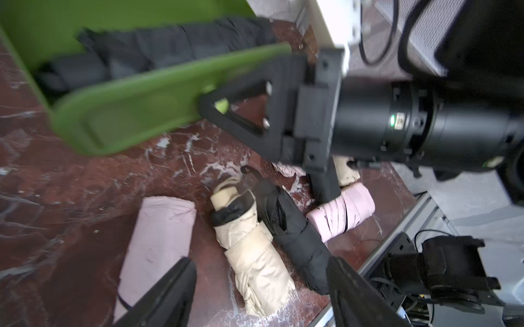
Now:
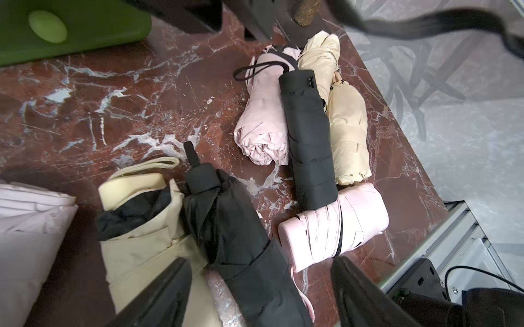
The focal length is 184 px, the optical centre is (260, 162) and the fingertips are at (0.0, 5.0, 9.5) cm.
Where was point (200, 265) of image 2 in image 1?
[270, 237]
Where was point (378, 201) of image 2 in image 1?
[367, 194]
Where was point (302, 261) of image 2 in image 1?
[325, 235]
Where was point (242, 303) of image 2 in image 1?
[298, 256]
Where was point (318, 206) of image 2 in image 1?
[330, 200]
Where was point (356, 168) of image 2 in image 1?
[350, 173]
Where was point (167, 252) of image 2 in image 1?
[256, 229]
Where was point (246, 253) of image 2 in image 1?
[297, 227]
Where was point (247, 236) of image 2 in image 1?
[296, 218]
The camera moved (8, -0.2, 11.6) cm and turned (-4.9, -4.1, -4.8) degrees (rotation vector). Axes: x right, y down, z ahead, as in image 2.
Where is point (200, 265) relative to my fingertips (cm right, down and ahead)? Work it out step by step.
Same point in image 1: (270, 237)
Lens distortion: small
Corrected for the turn = (270, 237) rotated by (4.9, 4.1, 4.8) degrees = (277, 221)
Parallax in x = 277 - 200 = 77 px
Pixels from centre = 277 - 260 = 17 px
Depth = (focal length · move right - pixels from centre · move ahead) / parallax = (184 · 8 - 17 · 11.6) / 77 = (1472 - 197.2) / 77 = 1274.8 / 77 = 16.6 cm
Right of the camera ≈ -5.4 cm
Down from the camera ≈ 8.7 cm
Offset = (right, down, depth) - fingertips = (-5.4, 8.7, 16.6) - (0.0, 5.0, 9.5) = (-5.4, 3.7, 7.1) cm
Would the fingertips close on that exact spot? no
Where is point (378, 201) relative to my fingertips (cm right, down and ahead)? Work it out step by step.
Same point in image 1: (367, 194)
Lens distortion: small, but non-square pixels can throw off triangulation
Depth by eye ≈ 25.6 cm
Right of the camera ≈ 16.5 cm
Down from the camera ≈ 5.1 cm
Offset = (right, down, depth) - fingertips = (16.5, 5.1, 25.6) - (0.0, 5.0, 9.5) = (16.5, 0.1, 16.1) cm
Would the fingertips close on that exact spot? no
